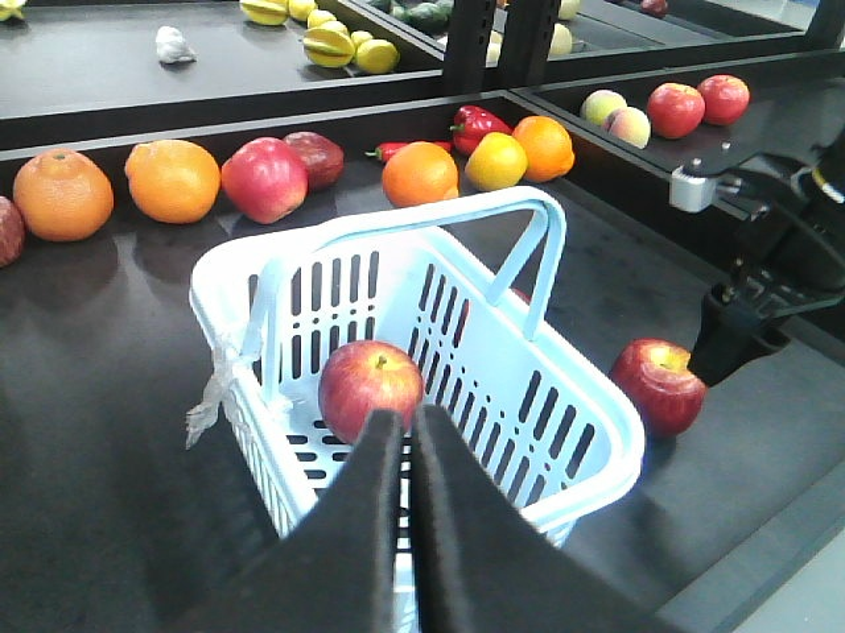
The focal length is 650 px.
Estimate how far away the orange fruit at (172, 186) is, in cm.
68.9
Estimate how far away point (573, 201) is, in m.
0.90
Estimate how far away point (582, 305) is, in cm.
70.1
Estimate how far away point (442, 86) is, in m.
1.04
